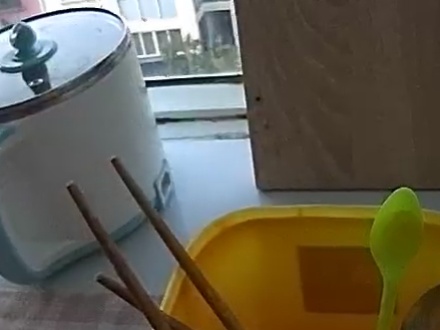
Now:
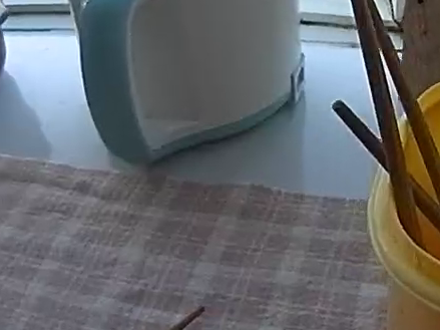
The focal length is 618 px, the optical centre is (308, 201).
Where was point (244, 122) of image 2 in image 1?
[116, 233]
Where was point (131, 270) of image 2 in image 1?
out of view
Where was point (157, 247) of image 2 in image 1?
out of view
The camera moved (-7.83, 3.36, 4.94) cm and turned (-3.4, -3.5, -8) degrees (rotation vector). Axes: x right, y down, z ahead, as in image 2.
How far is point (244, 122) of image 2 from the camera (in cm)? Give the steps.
Match in image 1: (116, 233)
Lens distortion: too large to triangulate
Estimated depth ≈ 43.5 cm
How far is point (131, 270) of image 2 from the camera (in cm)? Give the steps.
Match in image 1: out of view, so can't triangulate
Estimated depth ≈ 35.5 cm
